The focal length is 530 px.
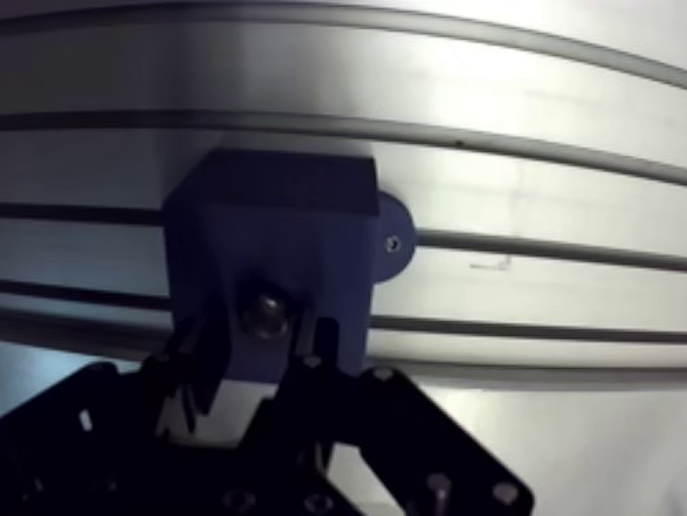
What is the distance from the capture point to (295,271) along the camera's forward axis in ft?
0.58

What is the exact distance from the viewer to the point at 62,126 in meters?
0.23

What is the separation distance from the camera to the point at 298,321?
0.570 ft

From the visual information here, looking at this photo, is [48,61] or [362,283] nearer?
[362,283]

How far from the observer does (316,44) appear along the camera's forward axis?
211mm

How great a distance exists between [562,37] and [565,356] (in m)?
0.17

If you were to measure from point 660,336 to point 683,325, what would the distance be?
0.055 feet

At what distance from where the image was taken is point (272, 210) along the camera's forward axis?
0.17 m

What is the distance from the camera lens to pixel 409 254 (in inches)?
9.46

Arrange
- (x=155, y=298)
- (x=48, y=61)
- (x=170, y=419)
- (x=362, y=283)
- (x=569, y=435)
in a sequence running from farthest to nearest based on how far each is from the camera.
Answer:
(x=569, y=435) → (x=155, y=298) → (x=48, y=61) → (x=362, y=283) → (x=170, y=419)

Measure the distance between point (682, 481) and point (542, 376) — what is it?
0.618ft

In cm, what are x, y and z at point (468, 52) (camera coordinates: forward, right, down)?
(21.0, 5.3, -8.8)

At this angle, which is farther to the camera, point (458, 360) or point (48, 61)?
point (458, 360)

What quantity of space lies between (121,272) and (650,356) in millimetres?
312

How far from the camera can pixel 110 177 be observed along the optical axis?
0.781 feet

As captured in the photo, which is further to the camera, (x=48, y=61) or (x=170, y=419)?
(x=48, y=61)

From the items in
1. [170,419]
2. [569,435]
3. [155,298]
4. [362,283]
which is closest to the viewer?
[170,419]

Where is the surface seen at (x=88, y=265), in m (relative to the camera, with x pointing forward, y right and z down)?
(0.261, -0.138, 0.003)

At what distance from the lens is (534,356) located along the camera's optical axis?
0.28 m

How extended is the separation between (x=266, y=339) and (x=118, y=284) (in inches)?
4.89

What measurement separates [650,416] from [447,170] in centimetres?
21.5

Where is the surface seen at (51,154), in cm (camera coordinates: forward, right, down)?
(23.2, -14.7, -5.3)

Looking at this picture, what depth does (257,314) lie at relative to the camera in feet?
0.58
